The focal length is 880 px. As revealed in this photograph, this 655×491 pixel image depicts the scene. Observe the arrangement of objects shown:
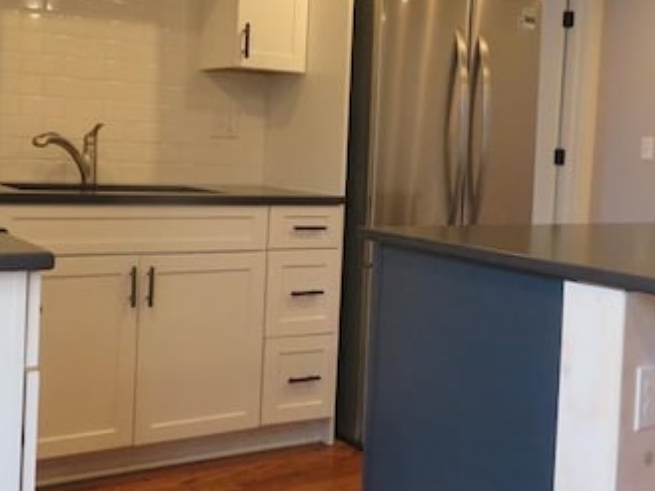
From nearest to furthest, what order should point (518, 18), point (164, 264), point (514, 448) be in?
1. point (514, 448)
2. point (164, 264)
3. point (518, 18)

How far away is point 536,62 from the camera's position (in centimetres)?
356

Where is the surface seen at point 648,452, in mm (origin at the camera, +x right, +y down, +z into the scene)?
(572, 367, 1603)

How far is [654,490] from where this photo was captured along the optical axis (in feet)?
5.33

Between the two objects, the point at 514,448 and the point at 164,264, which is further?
the point at 164,264

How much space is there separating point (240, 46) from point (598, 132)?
2243mm

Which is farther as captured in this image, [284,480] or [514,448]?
[284,480]

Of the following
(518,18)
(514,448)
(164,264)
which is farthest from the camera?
(518,18)

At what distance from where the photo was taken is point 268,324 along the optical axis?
10.5 ft

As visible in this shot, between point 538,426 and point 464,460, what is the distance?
9.5 inches

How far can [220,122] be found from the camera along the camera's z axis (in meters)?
3.67

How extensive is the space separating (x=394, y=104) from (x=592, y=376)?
1838 millimetres

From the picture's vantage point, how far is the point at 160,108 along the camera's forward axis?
3.53m

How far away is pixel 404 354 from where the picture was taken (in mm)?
2079

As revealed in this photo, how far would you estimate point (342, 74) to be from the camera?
3.26m

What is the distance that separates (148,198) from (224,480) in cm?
97

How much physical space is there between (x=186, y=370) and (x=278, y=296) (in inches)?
16.5

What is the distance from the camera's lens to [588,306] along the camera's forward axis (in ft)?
5.20

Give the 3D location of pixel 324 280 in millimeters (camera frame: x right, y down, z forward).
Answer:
(-10, 127, 3306)

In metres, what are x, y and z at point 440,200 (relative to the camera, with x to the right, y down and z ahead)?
(0.43, -0.17, 3.37)

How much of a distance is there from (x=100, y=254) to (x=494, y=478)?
153 cm

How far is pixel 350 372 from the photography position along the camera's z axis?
135 inches
